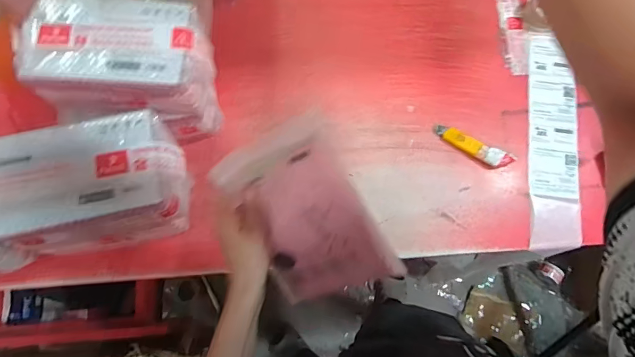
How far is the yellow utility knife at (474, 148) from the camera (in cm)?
83.7
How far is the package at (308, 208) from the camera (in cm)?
54.4
